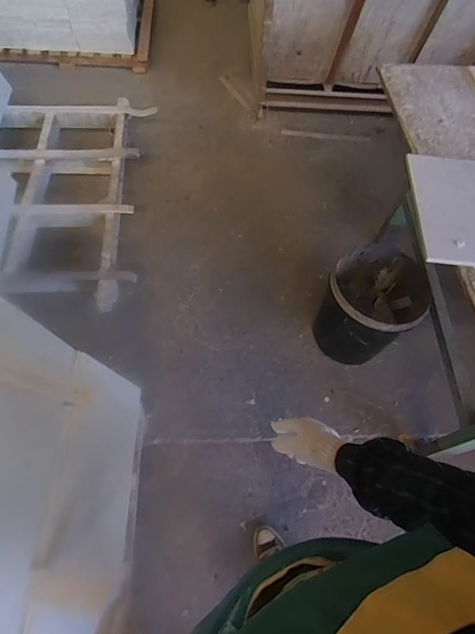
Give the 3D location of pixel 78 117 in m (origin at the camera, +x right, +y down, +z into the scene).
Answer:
(-0.753, -0.947, 1.840)

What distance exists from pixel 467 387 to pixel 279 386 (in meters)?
0.616

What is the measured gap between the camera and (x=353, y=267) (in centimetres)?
140.0

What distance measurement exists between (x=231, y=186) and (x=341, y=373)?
102.4cm

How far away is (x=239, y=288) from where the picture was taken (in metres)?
1.647

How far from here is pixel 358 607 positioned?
26.0 centimetres

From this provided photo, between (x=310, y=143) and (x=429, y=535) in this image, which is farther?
(x=310, y=143)

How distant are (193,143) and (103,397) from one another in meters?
1.554

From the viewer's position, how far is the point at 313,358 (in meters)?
1.522

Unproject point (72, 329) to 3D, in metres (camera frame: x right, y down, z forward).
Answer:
(-0.613, 0.045, 1.434)

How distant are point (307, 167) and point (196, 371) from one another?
3.691 ft

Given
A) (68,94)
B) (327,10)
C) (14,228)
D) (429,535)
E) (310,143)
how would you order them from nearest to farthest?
(429,535)
(14,228)
(327,10)
(310,143)
(68,94)

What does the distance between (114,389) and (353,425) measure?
847 mm

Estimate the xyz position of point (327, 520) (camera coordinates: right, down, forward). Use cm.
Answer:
(28.6, 64.8, 123.4)

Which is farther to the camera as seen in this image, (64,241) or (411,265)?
(64,241)

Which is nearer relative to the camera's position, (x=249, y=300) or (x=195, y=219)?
(x=249, y=300)

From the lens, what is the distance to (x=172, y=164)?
1827mm

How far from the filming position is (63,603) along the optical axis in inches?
30.75

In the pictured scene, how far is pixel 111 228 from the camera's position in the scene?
154.6 centimetres

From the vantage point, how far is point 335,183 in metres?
2.003

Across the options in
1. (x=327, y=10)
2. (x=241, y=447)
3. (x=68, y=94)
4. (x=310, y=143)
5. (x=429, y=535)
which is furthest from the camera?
(x=68, y=94)

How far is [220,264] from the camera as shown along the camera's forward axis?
168.1cm

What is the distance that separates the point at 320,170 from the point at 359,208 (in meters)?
0.290
